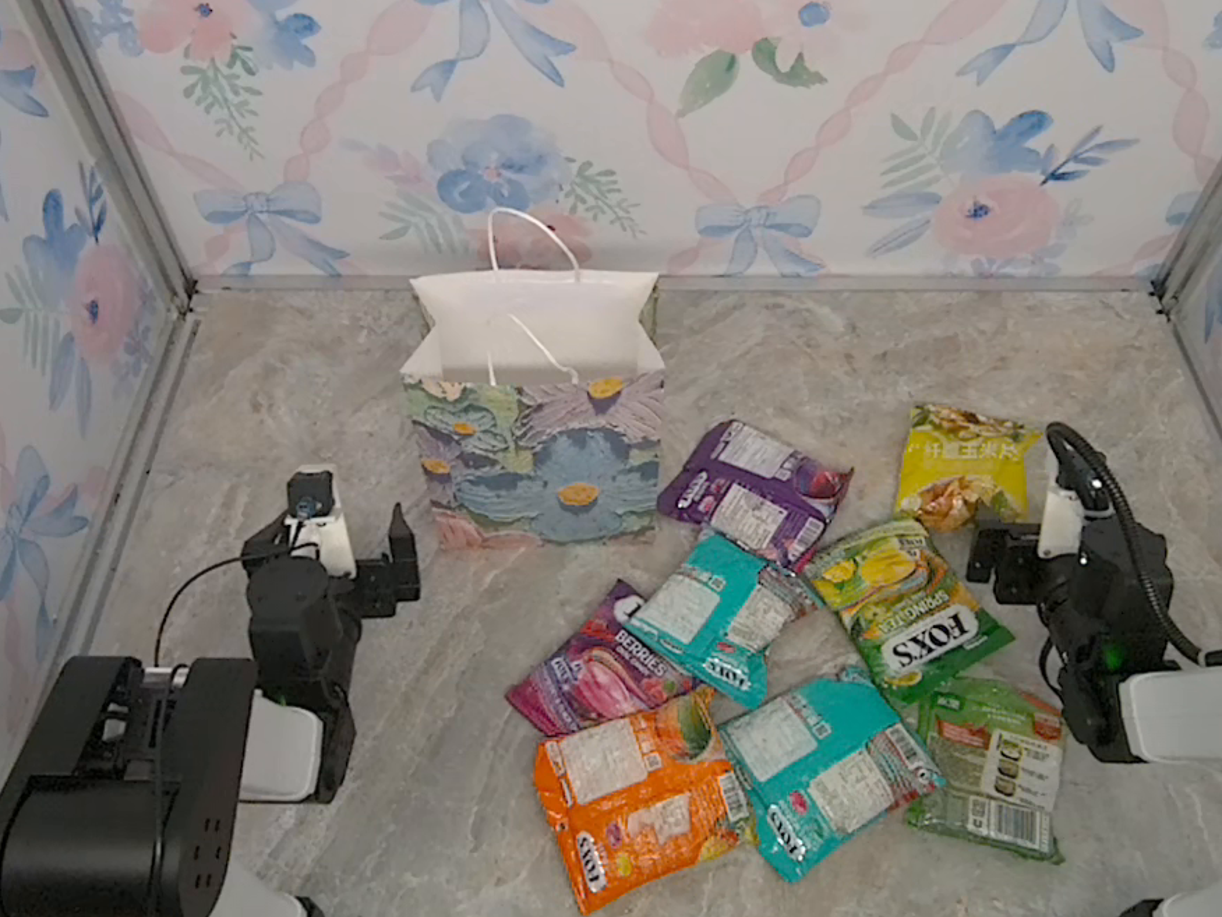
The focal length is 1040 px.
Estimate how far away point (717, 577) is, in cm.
94.7
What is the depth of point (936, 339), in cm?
118.2
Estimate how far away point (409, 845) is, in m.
0.837
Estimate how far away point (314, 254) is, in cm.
123.8
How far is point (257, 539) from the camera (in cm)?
84.8
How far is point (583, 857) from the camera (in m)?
0.812
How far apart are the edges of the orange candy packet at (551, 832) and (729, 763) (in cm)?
15.1
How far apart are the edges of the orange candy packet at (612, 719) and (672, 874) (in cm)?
12.5
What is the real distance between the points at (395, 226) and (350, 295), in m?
0.096
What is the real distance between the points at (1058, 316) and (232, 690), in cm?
101.5
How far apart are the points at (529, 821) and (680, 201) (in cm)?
67.4
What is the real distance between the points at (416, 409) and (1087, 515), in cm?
60.1
